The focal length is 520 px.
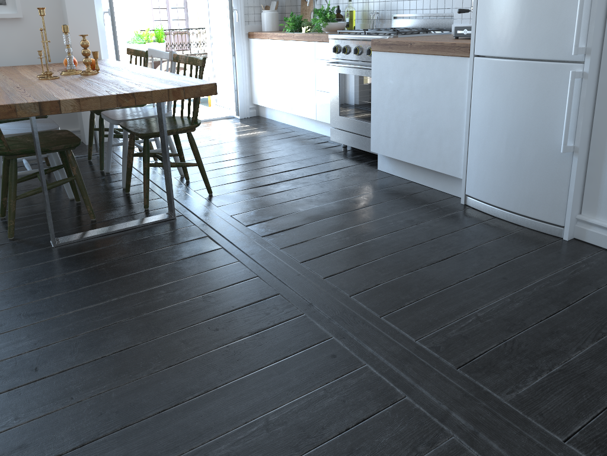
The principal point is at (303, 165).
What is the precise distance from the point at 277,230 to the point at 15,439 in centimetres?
147

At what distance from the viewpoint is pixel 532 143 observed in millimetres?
2471

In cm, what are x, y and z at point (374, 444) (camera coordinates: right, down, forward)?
(18, 70, 132)

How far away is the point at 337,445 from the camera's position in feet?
4.33

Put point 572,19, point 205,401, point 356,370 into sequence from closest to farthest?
point 205,401 → point 356,370 → point 572,19

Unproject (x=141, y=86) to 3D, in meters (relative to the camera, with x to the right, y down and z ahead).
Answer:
(-0.83, -0.40, 2.67)

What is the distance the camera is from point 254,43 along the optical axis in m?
5.29

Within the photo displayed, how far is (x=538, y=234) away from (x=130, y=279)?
189 cm

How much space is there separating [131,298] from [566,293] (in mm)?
1673

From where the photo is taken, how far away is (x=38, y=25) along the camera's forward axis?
430 cm

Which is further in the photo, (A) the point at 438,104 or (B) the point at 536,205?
(A) the point at 438,104

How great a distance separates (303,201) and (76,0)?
2694 mm

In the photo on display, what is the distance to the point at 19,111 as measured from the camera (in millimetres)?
2220

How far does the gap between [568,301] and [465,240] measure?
1.95ft

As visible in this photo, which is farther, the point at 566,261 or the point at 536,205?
the point at 536,205

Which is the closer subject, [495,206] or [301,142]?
[495,206]

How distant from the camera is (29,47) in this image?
169 inches

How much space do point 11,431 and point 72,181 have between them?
186cm

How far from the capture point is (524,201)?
2.56 m

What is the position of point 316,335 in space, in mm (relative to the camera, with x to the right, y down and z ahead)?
(45, 574, 1772)

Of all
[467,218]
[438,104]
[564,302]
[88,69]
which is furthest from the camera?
[88,69]

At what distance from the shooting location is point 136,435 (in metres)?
1.37

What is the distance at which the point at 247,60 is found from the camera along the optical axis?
5.42m
